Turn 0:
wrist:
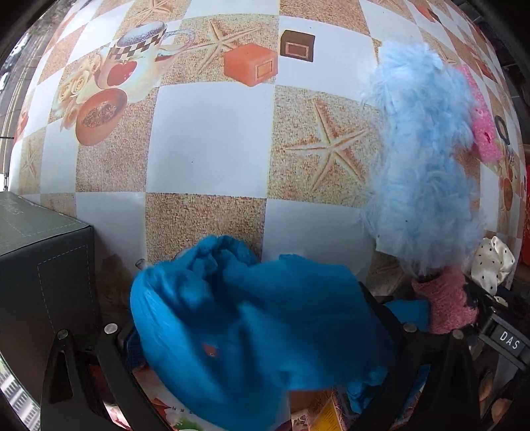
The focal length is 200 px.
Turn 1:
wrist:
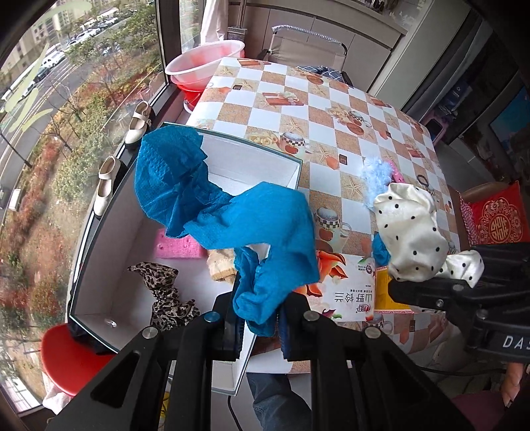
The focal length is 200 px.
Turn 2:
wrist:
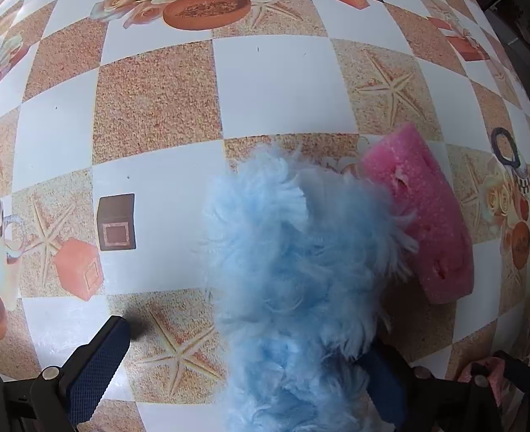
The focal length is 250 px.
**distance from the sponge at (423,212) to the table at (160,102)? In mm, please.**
119

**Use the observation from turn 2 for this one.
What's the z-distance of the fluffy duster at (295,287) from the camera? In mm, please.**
71

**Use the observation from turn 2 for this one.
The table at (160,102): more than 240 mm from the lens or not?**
No.

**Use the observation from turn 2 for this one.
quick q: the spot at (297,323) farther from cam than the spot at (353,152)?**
No.

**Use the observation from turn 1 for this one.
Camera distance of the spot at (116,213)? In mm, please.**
204

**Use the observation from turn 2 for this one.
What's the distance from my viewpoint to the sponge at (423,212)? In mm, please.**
75

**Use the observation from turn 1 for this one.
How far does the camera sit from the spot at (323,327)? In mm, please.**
70

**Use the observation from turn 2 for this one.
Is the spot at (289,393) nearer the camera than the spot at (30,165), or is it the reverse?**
spot at (289,393)

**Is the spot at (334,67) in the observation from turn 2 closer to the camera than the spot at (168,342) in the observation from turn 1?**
No.

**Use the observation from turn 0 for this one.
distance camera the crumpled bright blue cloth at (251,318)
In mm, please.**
72

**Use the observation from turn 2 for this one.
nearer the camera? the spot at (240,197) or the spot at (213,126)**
spot at (240,197)

